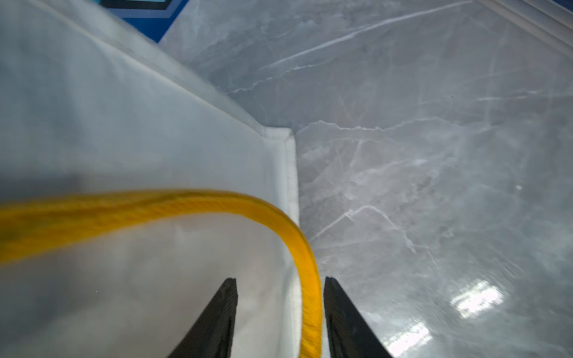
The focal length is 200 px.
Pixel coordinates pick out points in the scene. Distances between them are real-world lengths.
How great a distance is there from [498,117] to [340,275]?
0.676 feet

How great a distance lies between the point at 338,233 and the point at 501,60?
21.6cm

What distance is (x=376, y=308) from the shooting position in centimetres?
20.5

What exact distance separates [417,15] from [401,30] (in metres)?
0.019

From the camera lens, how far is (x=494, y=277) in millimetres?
176

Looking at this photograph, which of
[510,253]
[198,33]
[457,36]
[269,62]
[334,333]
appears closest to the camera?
[334,333]

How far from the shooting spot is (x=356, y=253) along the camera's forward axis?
216mm

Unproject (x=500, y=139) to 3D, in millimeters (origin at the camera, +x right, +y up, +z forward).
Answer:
(200, 30, 182)

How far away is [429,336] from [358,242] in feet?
0.317

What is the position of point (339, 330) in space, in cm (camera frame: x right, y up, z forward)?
(2.1, -5.1, 7.1)

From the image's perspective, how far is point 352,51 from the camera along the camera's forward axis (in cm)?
23.6

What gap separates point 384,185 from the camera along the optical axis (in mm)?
212

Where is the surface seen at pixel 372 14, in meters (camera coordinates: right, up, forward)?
(0.106, 0.173, 0.232)

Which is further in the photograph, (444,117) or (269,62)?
(269,62)

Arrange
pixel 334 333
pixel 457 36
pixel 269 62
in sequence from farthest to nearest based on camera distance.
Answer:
1. pixel 269 62
2. pixel 457 36
3. pixel 334 333

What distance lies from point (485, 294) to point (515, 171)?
0.105 meters

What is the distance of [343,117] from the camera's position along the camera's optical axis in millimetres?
233

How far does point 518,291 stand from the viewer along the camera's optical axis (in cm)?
17.0

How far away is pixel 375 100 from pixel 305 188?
121 mm

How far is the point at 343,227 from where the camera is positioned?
8.77 inches

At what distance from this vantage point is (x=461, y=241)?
18.6 cm

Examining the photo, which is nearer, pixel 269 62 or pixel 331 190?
pixel 331 190

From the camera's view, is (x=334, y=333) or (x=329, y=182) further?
(x=329, y=182)
